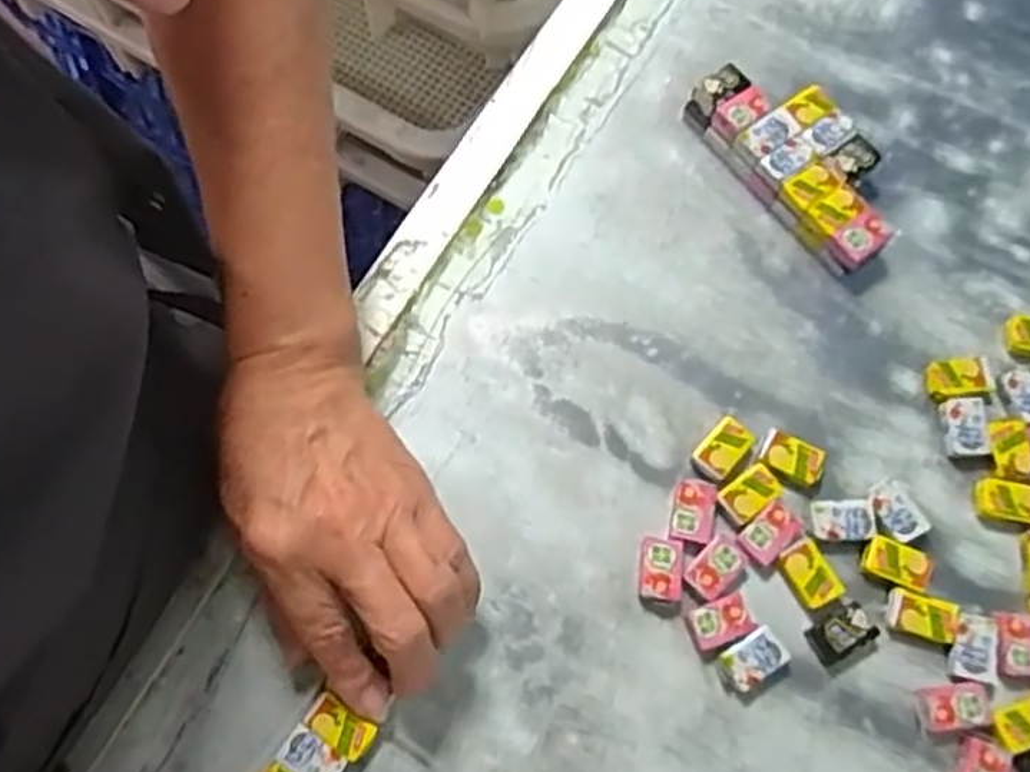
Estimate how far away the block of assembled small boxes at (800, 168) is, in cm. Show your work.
Opposite edges: (715, 71), (886, 247)
Real size ≈ 12.0 cm
Size in pixels = √((886 - 715)² + (247 - 71)²) = 245 px
Focal length ≈ 930 px
Distance from the camera = focal length · real size / size in pixels = 930 · 12.0 / 245 = 45.6 cm
